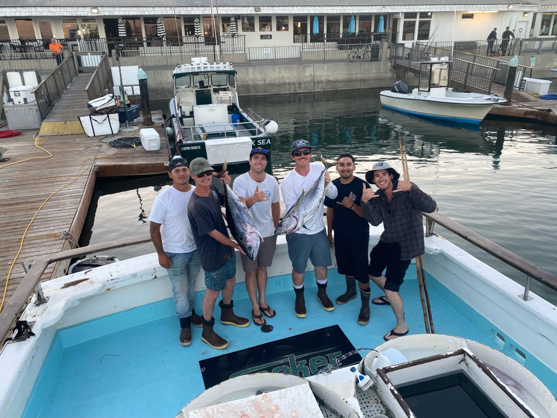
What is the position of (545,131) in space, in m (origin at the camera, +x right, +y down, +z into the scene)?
(11.06, -3.21, 15.78)

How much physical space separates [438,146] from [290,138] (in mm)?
5856

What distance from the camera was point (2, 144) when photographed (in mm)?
13016

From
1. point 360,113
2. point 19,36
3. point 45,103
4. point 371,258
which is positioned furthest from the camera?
point 19,36

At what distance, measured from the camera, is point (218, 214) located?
131 inches

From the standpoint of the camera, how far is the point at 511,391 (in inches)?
76.9

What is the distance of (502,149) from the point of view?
46.0 feet

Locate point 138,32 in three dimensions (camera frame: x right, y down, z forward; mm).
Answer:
(-9934, -12462, 26969)

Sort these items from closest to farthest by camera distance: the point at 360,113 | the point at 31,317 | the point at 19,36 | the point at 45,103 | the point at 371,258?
1. the point at 31,317
2. the point at 371,258
3. the point at 45,103
4. the point at 360,113
5. the point at 19,36

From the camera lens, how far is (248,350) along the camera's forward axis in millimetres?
3621

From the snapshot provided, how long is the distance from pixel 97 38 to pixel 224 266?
27.0 m

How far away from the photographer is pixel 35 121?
1512 cm

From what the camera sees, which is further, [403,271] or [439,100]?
[439,100]

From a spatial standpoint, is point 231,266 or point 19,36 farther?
point 19,36

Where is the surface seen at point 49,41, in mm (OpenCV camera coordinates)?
(-14842, -10867, 24750)

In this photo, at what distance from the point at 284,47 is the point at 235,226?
26.7m

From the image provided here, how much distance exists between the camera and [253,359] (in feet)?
11.5

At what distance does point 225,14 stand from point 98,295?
25.6m

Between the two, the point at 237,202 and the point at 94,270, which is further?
the point at 94,270

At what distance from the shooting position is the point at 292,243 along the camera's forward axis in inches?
153

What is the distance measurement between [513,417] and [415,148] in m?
13.6

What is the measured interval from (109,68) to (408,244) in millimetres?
23626

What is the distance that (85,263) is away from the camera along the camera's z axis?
6.07 metres
